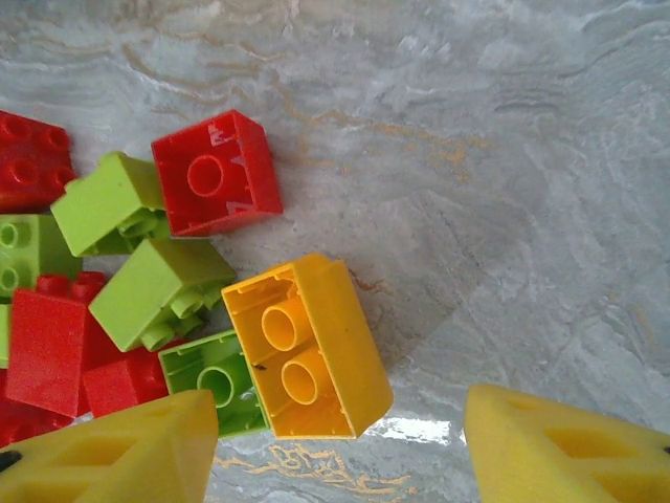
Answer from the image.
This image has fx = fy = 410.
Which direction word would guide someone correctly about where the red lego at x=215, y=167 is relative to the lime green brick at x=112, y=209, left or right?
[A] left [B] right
[B]
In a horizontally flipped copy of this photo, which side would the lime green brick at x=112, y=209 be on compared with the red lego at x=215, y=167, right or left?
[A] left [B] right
[B]
